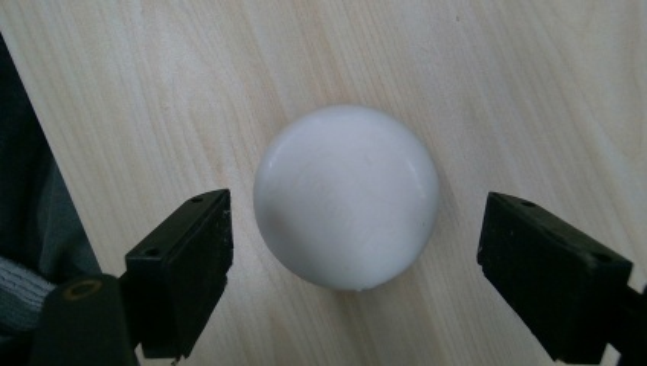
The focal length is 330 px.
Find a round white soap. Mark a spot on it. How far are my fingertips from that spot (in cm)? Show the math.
Where the fingertips would meet: pixel (349, 202), depth ≈ 11.2 cm
Round white soap: pixel (347, 182), depth ≈ 11.3 cm
Forward = object depth − fingertip depth = 11.3 − 11.2 = 0.1 cm
Right of the fingertips ≈ -0.1 cm
Down from the fingertips ≈ -0.7 cm
Total distance = √(forward² + right² + down²) = √(0.1² + (-0.1)² + (-0.7)²) = 0.7 cm
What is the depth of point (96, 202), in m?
0.151
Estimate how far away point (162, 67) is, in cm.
14.6
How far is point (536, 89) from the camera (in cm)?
13.9
